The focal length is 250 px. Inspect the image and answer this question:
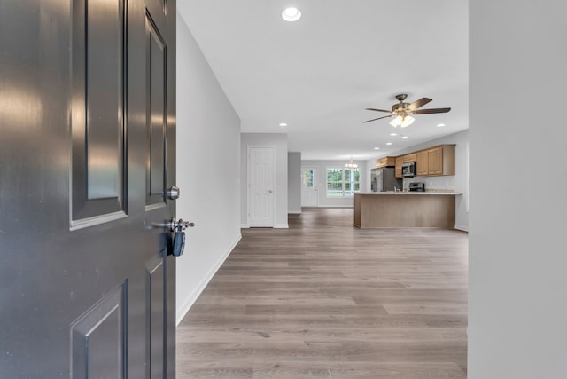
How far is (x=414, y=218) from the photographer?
249 inches

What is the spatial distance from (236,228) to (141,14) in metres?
4.09

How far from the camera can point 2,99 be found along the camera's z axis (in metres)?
0.31

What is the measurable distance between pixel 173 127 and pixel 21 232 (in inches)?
28.5

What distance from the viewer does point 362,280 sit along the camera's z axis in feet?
8.98

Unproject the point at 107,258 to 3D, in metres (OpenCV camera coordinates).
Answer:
(-0.38, 0.15, 0.54)

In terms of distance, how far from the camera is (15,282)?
1.06 ft

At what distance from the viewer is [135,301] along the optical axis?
0.68 metres

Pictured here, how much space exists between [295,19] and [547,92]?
1766mm

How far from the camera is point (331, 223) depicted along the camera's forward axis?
7141 millimetres

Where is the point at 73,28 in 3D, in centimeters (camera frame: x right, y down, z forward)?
(-37, -28, 44)

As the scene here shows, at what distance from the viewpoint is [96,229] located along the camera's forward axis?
0.50 metres

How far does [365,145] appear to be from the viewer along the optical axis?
802 centimetres

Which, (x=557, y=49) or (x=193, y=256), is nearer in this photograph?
(x=557, y=49)

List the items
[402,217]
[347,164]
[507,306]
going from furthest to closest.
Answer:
[347,164]
[402,217]
[507,306]

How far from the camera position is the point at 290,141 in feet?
24.1

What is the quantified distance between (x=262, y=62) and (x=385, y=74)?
56.7 inches

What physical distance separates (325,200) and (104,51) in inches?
487

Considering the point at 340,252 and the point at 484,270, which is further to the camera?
the point at 340,252

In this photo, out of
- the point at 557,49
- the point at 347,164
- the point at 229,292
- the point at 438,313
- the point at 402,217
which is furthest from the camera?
the point at 347,164

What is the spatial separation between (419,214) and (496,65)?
614cm

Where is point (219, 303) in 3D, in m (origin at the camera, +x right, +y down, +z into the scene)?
(-0.56, 0.99, 2.20)

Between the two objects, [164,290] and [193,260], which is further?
[193,260]
